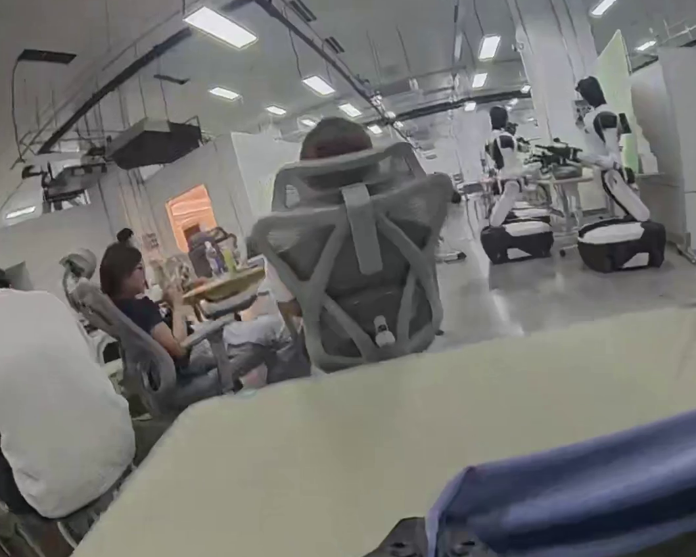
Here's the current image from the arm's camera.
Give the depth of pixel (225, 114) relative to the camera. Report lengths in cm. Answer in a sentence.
Pixel (225, 114) has a depth from the camera of 712.5 centimeters.
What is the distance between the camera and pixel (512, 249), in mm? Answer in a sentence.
Pixel (512, 249) has a depth from the camera of 3377 millimeters.
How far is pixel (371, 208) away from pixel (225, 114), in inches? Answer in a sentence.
The Euclidean distance from pixel (371, 208) to pixel (225, 114) measures 295.5 inches.
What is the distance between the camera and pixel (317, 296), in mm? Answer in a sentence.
From the lens, pixel (317, 296) is about 1068 millimeters away.
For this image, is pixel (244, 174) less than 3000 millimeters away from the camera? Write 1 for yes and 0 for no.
0
